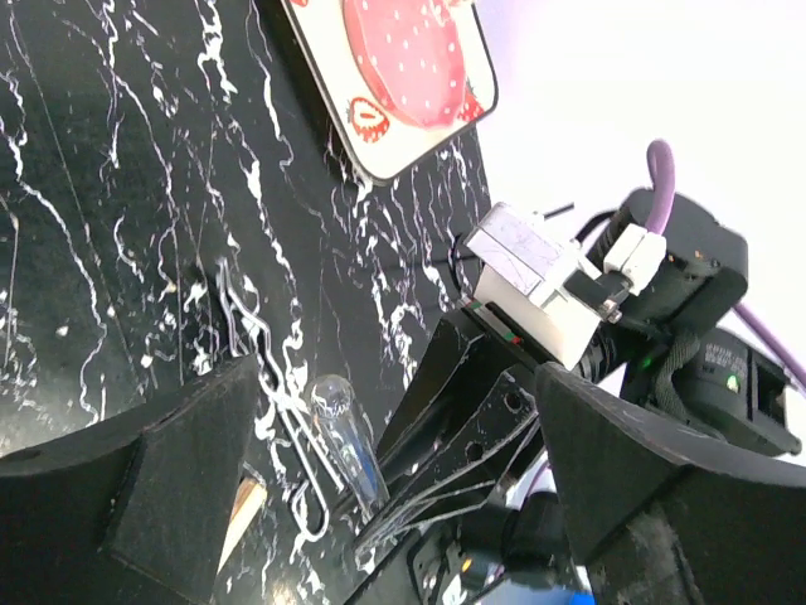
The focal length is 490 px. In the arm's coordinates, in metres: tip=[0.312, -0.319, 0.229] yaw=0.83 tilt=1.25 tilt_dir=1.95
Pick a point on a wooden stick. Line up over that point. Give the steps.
Wooden stick: pixel (249, 497)
Going straight down, the gripper lands at: (99, 373)
Gap right in the picture ≈ 0.095 m
Gap up in the picture ≈ -0.081 m
Picture right, in the arm's axes = (cos(yaw), sin(yaw)) = (cos(0.83), sin(0.83)) = (0.675, 0.738)
Picture up, in the arm's axes = (-sin(yaw), cos(yaw)) = (-0.738, 0.675)
Move = gap right × picture right + gap up × picture up = 0.095 × (0.675, 0.738) + (-0.081) × (-0.738, 0.675) = (0.124, 0.015) m
Goal = tip + move = (0.312, -0.319) + (0.124, 0.015) = (0.436, -0.304) m
Length of the move = √(0.124² + 0.015²) = 0.125 m
Lined up already (within 0.02 m)? 0.125 ≥ 0.02, so no
